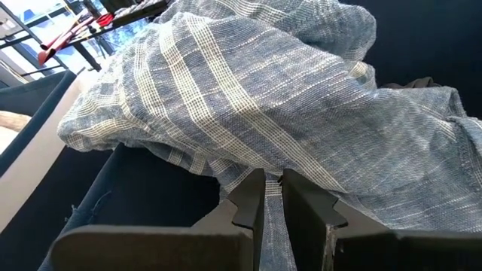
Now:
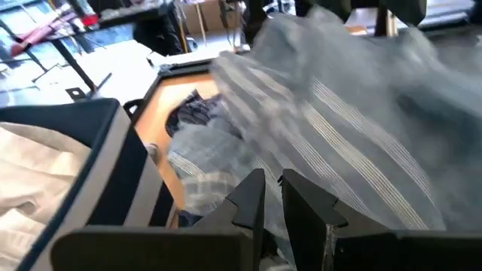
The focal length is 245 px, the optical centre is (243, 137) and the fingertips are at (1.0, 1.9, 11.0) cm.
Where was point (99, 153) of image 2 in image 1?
[43, 124]
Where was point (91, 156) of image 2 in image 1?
[28, 128]
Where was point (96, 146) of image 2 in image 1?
[36, 116]
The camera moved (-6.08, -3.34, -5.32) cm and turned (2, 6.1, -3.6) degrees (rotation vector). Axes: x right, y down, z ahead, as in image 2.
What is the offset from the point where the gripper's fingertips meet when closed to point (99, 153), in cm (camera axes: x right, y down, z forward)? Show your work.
In image 1: (43, 124)
Lens distortion: small
Corrected for the turn = (43, 124) rotated by (-2, -6.1, 3.6) degrees = (-3, 117)
Parallax in x = -3 - 99 = -102 px
Pixels from centre = -3 - 243 = -246 px
Depth = (focal length · move right - pixels from centre · move ahead) / parallax = (245 · (-6.08) - (-246) · (-5.32)) / (-102) = (-1489.6 - 1308.72) / (-102) = -2798.32 / (-102) = 27.4 cm
Right of the camera ≈ -16.3 cm
Down from the camera ≈ 1.8 cm
From the fingertips = (right, down, depth) - fingertips = (-16.3, 1.8, 27.4) - (1.0, 1.9, 11.0) = (-17.3, -0.1, 16.4) cm
Between the fingers? no
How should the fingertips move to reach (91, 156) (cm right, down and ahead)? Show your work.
In image 1: (28, 128)
Lens distortion: small
Corrected for the turn = (28, 128) rotated by (-2, -6.1, 3.6) degrees = (-22, 120)
Parallax in x = -22 - 91 = -113 px
Pixels from centre = -22 - 243 = -265 px
Depth = (focal length · move right - pixels from centre · move ahead) / parallax = (245 · (-6.08) - (-265) · (-5.32)) / (-113) = (-1489.6 - 1409.8) / (-113) = -2899.4 / (-113) = 25.7 cm
Right of the camera ≈ -16.1 cm
Down from the camera ≈ 2.0 cm
From the fingertips = (right, down, depth) - fingertips = (-16.1, 2.0, 25.7) - (1.0, 1.9, 11.0) = (-17.1, 0.1, 14.7) cm
Between the fingers? no
